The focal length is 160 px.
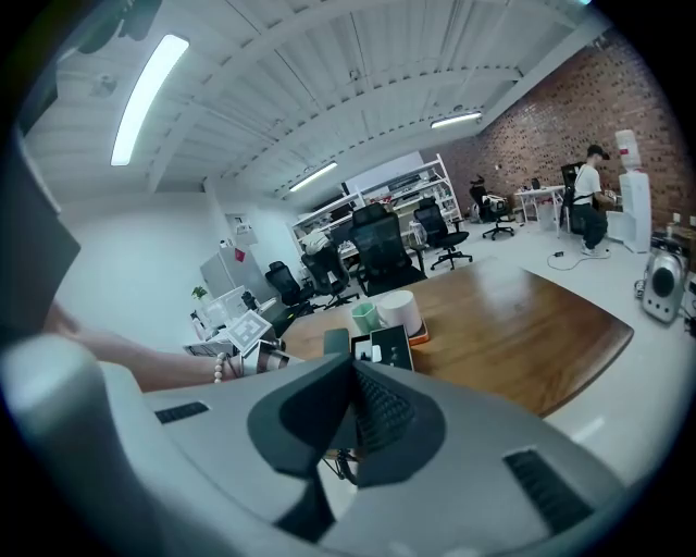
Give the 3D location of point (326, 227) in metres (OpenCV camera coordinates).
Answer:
(-0.538, -1.108, 3.562)

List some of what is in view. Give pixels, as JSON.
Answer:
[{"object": "handset", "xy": [335, 341]}]

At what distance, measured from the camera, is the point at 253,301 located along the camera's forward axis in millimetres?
1203

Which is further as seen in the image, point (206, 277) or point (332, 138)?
point (332, 138)

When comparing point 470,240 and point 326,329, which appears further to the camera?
point 470,240

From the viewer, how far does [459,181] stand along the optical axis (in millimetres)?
3809

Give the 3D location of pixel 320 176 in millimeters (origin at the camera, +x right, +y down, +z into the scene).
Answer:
(-768, -2530, 3712)

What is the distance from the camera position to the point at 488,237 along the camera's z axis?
2.394m

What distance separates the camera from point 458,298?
427 mm

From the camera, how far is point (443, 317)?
38.9 centimetres

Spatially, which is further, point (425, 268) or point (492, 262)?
point (425, 268)

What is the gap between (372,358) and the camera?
272mm

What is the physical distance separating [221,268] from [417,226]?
3113 mm

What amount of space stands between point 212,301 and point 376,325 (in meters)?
1.393

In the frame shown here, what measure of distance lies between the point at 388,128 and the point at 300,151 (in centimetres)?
182.3

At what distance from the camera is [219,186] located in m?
2.002

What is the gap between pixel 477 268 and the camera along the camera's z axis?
525 mm

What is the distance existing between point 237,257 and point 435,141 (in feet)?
14.630
